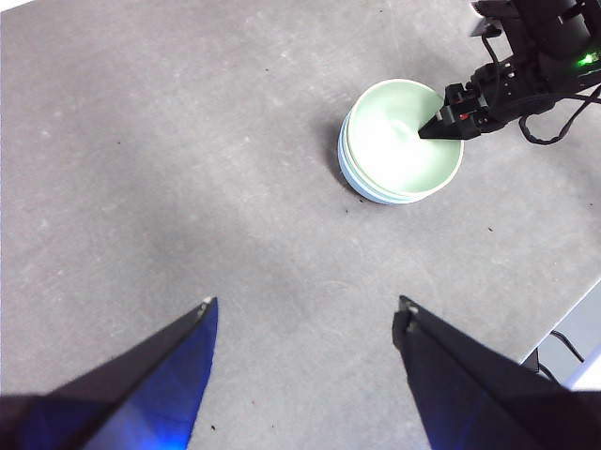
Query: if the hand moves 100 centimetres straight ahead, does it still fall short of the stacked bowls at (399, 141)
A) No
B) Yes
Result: A)
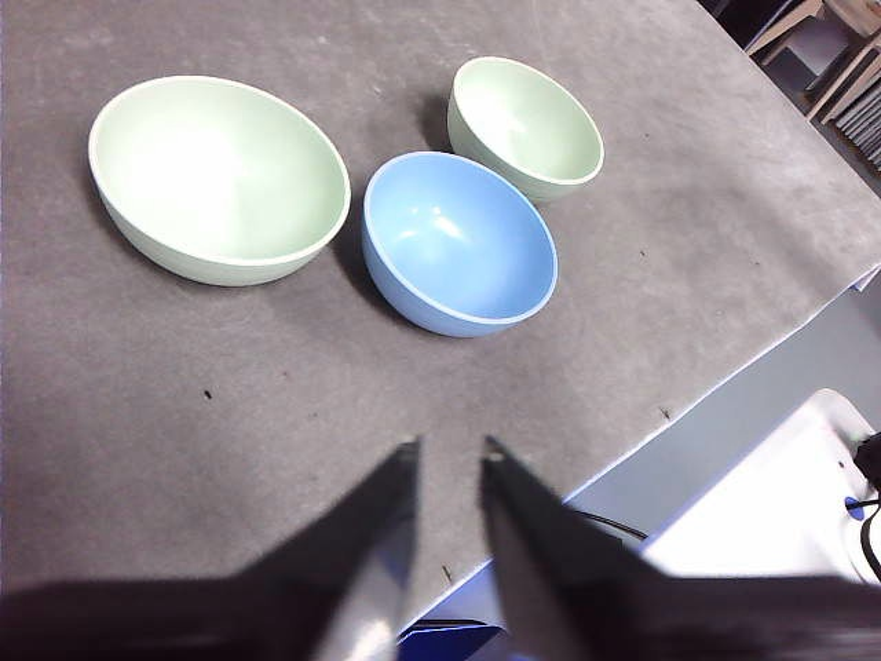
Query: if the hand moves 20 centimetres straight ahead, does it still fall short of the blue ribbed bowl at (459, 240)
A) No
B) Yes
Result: B)
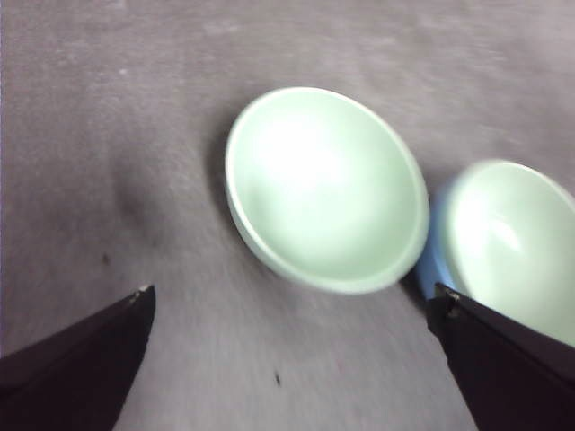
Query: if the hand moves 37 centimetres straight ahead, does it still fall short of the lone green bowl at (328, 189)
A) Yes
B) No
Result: B)
